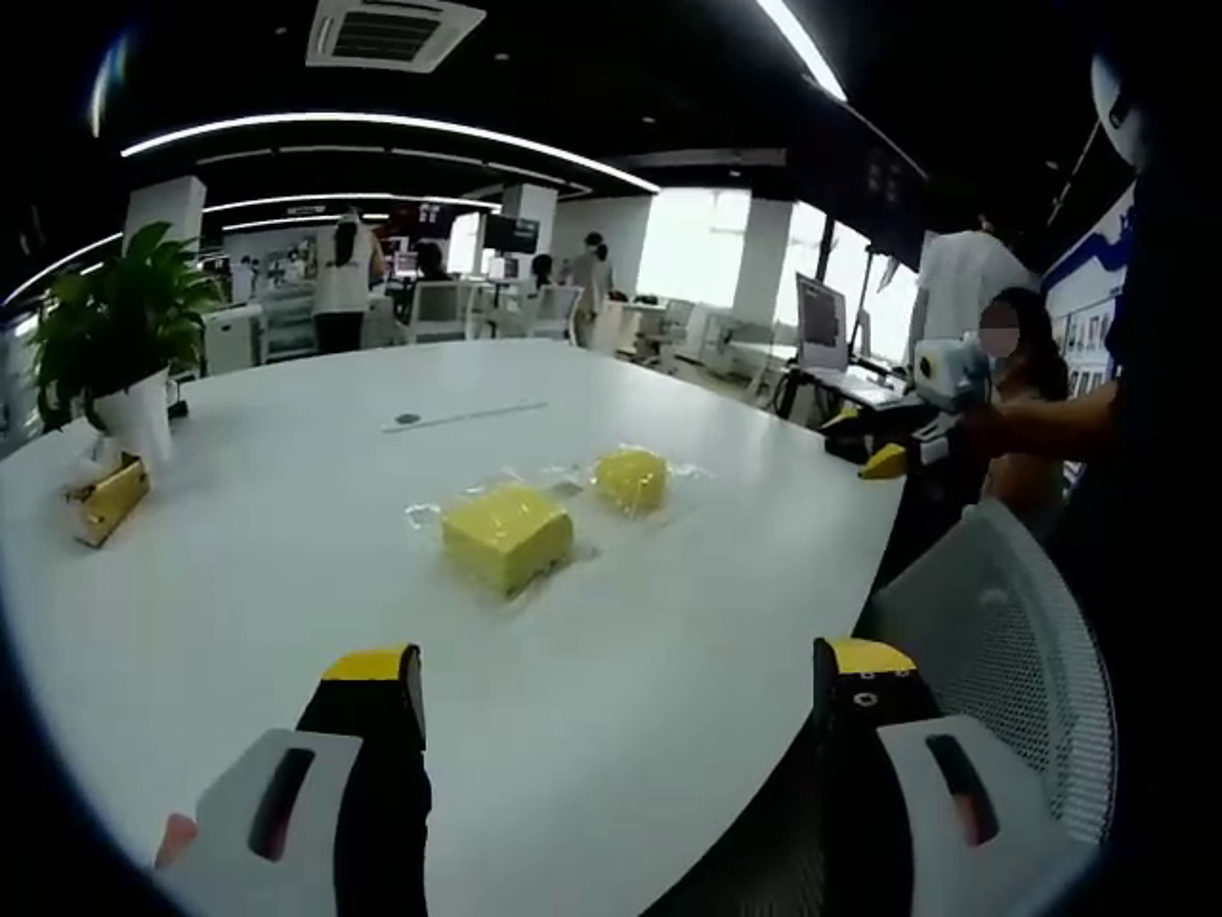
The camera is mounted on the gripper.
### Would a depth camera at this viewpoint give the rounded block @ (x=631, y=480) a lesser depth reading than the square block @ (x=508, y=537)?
No.

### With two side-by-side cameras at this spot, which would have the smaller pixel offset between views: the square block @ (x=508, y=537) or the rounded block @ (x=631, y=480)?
The rounded block.

